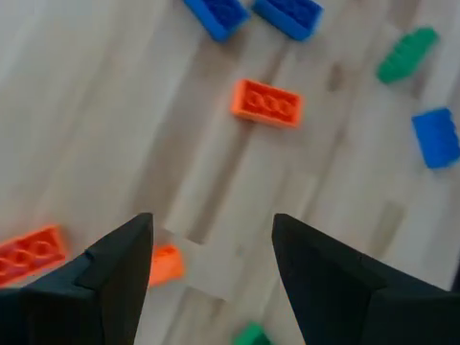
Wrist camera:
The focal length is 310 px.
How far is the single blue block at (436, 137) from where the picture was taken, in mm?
Somewhere near 348 mm.
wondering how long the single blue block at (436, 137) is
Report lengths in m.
Approximately 0.065 m.
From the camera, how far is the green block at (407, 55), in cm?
The green block at (407, 55) sits about 32.8 cm away.
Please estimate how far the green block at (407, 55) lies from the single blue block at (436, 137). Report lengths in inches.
It's about 3.9 in.
